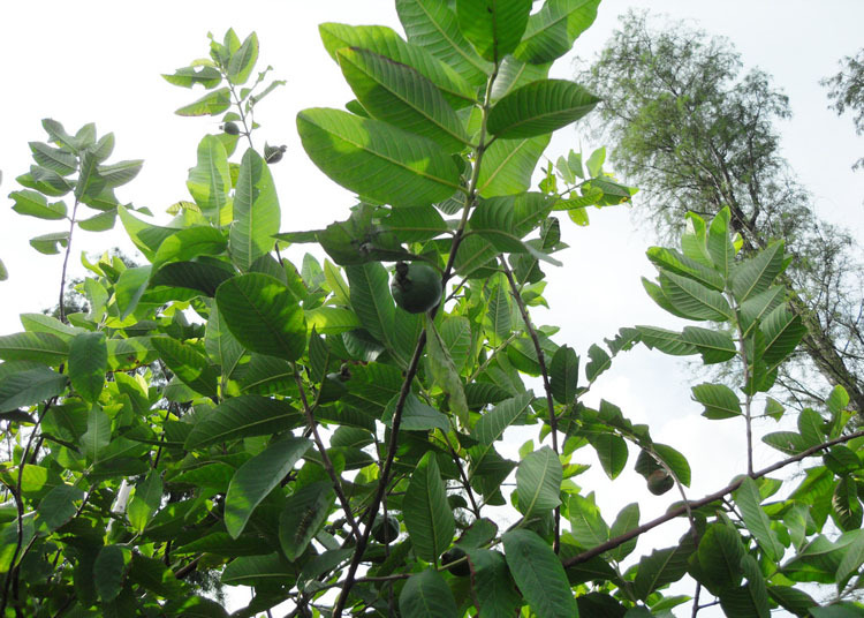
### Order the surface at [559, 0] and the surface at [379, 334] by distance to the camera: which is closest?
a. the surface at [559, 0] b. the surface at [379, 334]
a

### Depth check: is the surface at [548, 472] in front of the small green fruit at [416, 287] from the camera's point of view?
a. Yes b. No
b

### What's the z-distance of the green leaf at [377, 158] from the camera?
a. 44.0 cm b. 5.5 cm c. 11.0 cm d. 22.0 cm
a

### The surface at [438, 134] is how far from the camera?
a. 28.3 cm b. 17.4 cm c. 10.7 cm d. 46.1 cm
d

